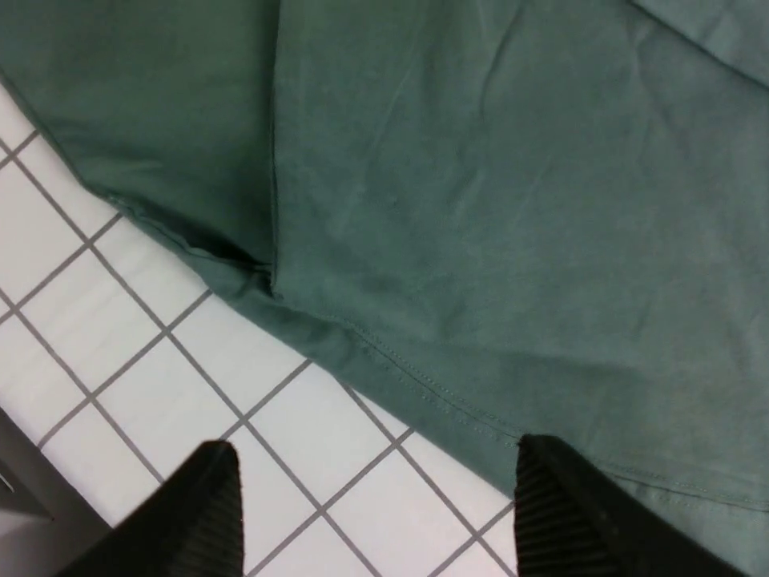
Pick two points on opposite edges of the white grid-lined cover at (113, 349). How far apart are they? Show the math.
True size ≈ 9.6 cm
Opposite edges: (34, 440), (185, 268)
Apparent size = √((185 − 34)² + (440 − 268)²) = 229 px
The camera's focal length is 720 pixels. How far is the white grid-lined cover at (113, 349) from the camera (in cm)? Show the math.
Distance from the camera = focal length × true size / apparent size = 720 × 9.6 / 229 = 30.2 cm
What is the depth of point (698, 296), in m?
0.28
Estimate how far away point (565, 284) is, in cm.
28.5
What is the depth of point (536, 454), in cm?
10.5
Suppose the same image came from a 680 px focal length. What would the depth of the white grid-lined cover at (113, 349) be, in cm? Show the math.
Distance from the camera = focal length × true size / apparent size = 680 × 9.6 / 229 = 28.5 cm
